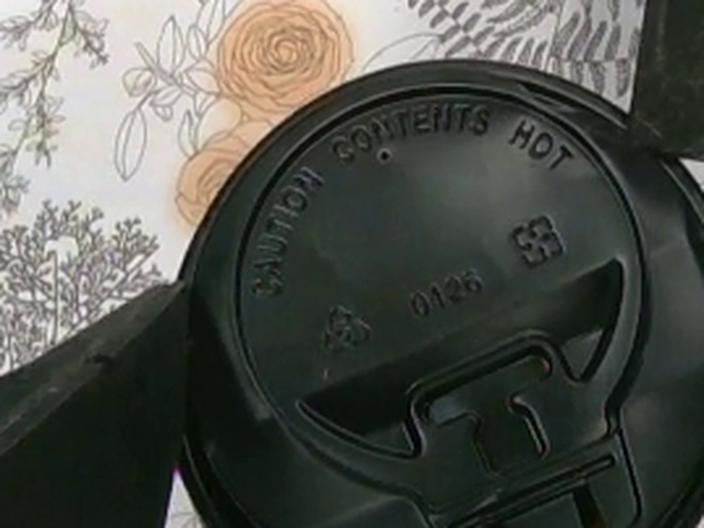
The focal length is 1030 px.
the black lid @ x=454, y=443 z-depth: 14.0 cm
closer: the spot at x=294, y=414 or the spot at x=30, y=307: the spot at x=294, y=414
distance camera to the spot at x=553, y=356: 14.2 cm
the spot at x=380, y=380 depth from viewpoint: 14.5 cm
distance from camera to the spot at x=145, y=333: 12.8 cm
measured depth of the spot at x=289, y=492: 14.0 cm
